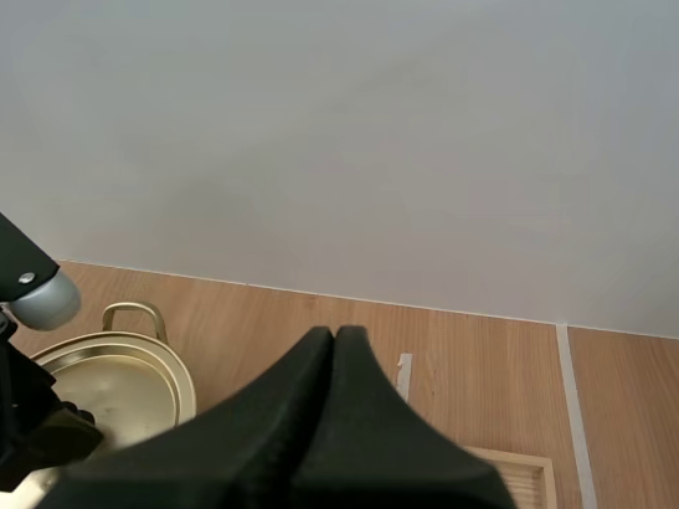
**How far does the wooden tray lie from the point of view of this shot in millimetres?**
Around 400 millimeters.

